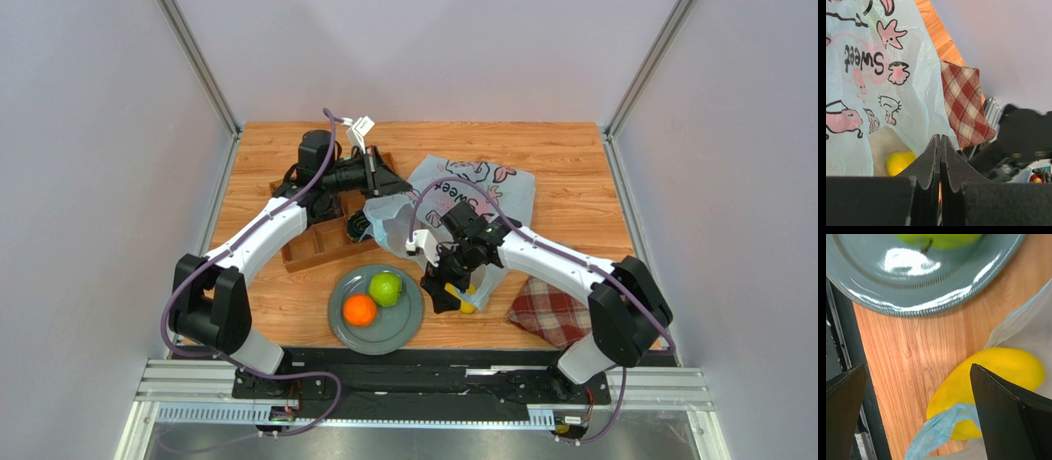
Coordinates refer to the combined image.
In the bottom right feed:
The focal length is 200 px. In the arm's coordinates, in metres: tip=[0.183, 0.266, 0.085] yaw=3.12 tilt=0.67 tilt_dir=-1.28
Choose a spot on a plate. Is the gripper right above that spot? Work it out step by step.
Plate: pixel (908, 295)
Spot straight below the gripper: (935, 345)
Gap right in the image ≈ -0.023 m
Gap up in the image ≈ 0.054 m
Image right, in the arm's axes = (cos(yaw), sin(yaw)) = (cos(3.12), sin(3.12)) = (-1.000, 0.022)
Image up, in the arm's axes = (-sin(yaw), cos(yaw)) = (-0.022, -1.000)
Move = gap right × image right + gap up × image up = -0.023 × (-1.000, 0.022) + 0.054 × (-0.022, -1.000) = (0.022, -0.055) m
Goal = tip + move = (0.183, 0.266) + (0.022, -0.055) = (0.205, 0.211) m
Distance to move = √(0.022² + (-0.055)²) = 0.059 m
Lined up (within 0.02 m)? 0.059 ≥ 0.02, so no
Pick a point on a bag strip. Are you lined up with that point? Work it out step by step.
Bag strip: pixel (934, 431)
Spot straight below the gripper: (935, 345)
Gap right in the image ≈ 0.009 m
Gap up in the image ≈ -0.074 m
Image right, in the arm's axes = (cos(yaw), sin(yaw)) = (cos(3.12), sin(3.12)) = (-1.000, 0.022)
Image up, in the arm's axes = (-sin(yaw), cos(yaw)) = (-0.022, -1.000)
Move = gap right × image right + gap up × image up = 0.009 × (-1.000, 0.022) + (-0.074) × (-0.022, -1.000) = (-0.007, 0.074) m
Goal = tip + move = (0.183, 0.266) + (-0.007, 0.074) = (0.176, 0.340) m
Distance to move = √((-0.007)² + 0.074²) = 0.074 m
Lined up (within 0.02 m)? 0.074 ≥ 0.02, so no
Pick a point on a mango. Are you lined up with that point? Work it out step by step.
Mango: pixel (1008, 364)
Spot straight below the gripper: (935, 345)
Gap right in the image ≈ 0.069 m
Gap up in the image ≈ -0.005 m
Image right, in the arm's axes = (cos(yaw), sin(yaw)) = (cos(3.12), sin(3.12)) = (-1.000, 0.022)
Image up, in the arm's axes = (-sin(yaw), cos(yaw)) = (-0.022, -1.000)
Move = gap right × image right + gap up × image up = 0.069 × (-1.000, 0.022) + (-0.005) × (-0.022, -1.000) = (-0.069, 0.007) m
Goal = tip + move = (0.183, 0.266) + (-0.069, 0.007) = (0.114, 0.273) m
Distance to move = √((-0.069)² + 0.007²) = 0.069 m
Lined up (within 0.02 m)? 0.069 ≥ 0.02, so no
